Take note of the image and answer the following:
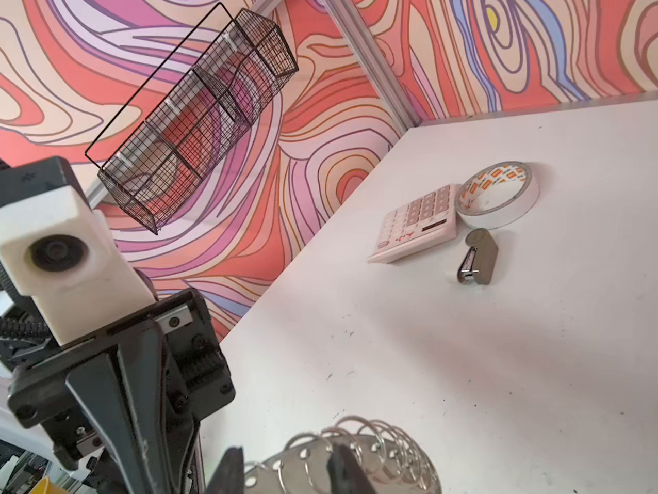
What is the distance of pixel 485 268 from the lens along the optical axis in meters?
0.410

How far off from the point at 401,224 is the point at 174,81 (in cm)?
48.2

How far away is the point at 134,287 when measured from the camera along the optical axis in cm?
17.3

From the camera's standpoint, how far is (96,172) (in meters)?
0.601

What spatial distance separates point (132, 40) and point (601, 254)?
2.405ft

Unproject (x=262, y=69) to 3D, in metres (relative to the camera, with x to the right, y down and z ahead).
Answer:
(-0.133, -0.317, 0.672)

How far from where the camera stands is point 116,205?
632mm

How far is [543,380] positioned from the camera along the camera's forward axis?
0.312 metres

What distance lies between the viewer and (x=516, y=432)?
296mm

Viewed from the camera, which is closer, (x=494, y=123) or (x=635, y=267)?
(x=635, y=267)

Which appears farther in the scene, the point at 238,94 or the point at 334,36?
the point at 334,36

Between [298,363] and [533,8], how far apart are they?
55.4 cm

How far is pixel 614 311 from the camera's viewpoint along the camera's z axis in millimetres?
320

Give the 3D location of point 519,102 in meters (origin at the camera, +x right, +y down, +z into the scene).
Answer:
(0.303, -0.218, 0.628)

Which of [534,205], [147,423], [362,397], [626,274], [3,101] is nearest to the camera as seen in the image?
[147,423]

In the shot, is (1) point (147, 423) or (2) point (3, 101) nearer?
(1) point (147, 423)

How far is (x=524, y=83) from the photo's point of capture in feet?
1.960

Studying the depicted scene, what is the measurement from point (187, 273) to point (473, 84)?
646 mm

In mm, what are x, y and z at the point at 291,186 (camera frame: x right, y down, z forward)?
(-90, -126, 778)

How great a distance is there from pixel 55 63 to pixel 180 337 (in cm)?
62.4

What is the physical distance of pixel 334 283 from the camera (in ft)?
1.973

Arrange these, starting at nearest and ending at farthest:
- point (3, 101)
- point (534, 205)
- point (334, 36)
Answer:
point (534, 205), point (3, 101), point (334, 36)

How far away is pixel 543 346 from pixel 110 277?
1.144 feet
